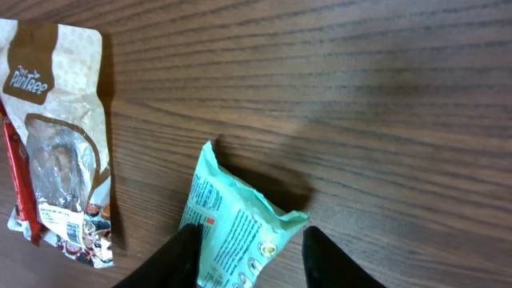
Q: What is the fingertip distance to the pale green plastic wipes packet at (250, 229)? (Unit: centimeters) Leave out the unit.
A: 6.7
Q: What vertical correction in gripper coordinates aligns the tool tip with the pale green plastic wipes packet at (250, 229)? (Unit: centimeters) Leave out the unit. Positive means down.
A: 4.4
